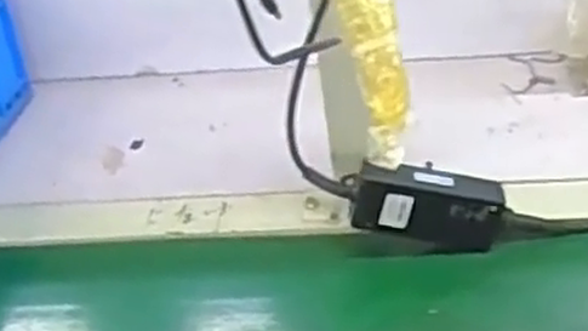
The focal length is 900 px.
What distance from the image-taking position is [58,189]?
901mm

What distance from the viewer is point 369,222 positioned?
69.8cm

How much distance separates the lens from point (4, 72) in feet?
3.197

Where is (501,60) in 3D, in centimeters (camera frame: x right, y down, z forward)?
(22.3, -11.3, 95.2)

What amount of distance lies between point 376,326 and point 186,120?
1.133 ft

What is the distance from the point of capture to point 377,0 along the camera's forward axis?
25.5 cm

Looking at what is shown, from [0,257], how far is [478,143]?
0.444 m

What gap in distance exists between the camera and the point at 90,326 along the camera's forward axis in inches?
32.35

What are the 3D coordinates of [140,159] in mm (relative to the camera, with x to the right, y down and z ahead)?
(-151, -6, 905)

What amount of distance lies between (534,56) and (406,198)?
348mm

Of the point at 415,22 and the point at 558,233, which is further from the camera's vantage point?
the point at 415,22

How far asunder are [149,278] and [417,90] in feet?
1.061

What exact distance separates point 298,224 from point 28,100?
405mm

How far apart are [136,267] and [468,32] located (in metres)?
0.424

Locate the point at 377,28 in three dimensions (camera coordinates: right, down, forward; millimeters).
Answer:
(24, -39, 254)

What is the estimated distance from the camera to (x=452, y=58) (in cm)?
96.7

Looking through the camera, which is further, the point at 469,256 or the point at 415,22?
the point at 415,22

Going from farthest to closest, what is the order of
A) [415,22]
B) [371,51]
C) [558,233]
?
[415,22] > [558,233] > [371,51]

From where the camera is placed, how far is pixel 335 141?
2.336 feet

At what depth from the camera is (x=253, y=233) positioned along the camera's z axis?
2.529ft

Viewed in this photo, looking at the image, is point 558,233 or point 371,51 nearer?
point 371,51

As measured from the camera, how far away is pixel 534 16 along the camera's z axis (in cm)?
95.4

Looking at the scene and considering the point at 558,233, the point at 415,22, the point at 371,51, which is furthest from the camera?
the point at 415,22
